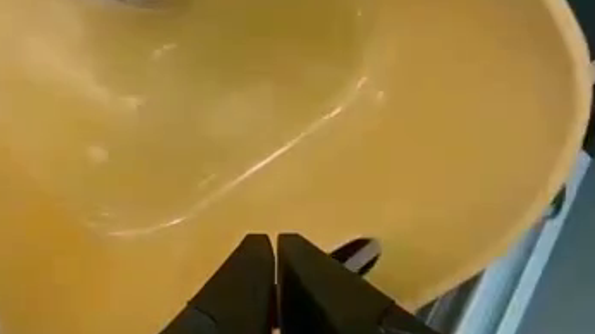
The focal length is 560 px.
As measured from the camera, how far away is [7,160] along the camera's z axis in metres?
0.177

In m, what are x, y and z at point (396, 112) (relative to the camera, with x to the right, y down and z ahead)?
(0.028, -0.016, 0.167)

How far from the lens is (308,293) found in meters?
0.080

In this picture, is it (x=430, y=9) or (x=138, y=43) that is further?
(x=138, y=43)

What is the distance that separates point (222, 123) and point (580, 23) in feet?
0.365

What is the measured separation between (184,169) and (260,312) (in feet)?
0.409

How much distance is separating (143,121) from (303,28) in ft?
0.204

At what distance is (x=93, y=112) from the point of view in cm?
18.3

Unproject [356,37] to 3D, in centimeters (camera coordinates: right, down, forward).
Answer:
(1.7, -3.9, 17.3)

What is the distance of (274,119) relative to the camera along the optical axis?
7.27 inches

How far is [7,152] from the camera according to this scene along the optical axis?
179 millimetres

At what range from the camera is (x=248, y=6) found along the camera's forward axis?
16.9 centimetres

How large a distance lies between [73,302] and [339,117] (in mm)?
104

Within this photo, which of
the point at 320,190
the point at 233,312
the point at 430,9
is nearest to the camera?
the point at 233,312

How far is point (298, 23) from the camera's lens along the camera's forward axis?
6.73 inches

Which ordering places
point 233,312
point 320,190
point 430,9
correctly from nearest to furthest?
point 233,312 < point 430,9 < point 320,190

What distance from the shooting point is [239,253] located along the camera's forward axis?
3.68 inches

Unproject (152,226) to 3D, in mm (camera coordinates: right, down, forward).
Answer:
(-52, 21, 194)

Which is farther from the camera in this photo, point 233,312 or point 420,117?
point 420,117

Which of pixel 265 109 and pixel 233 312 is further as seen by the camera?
pixel 265 109

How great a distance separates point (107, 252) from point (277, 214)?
6.4 centimetres

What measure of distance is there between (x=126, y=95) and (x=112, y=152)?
0.069ft

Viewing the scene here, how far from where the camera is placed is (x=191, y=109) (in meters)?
0.184
